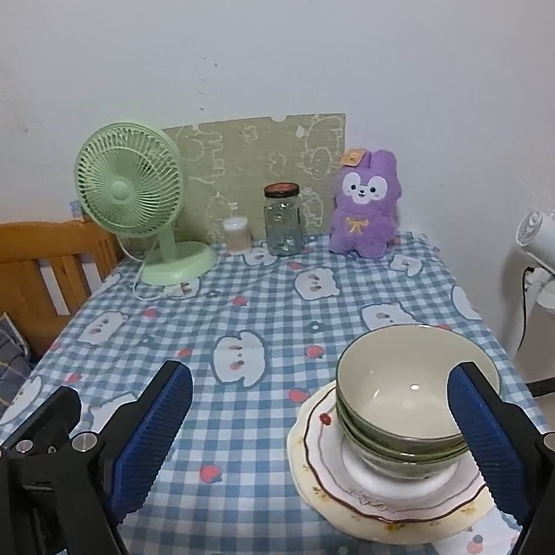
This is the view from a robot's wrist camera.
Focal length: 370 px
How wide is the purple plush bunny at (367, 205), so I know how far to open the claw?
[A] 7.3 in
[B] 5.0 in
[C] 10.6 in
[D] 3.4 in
B
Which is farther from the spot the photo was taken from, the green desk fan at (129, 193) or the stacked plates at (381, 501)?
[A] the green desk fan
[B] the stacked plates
A
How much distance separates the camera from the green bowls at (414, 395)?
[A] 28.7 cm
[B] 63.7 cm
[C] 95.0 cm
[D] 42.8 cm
A
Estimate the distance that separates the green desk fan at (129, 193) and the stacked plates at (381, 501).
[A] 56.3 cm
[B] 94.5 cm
A
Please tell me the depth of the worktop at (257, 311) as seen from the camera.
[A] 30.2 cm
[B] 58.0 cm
B
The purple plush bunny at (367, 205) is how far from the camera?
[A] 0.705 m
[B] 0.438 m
A
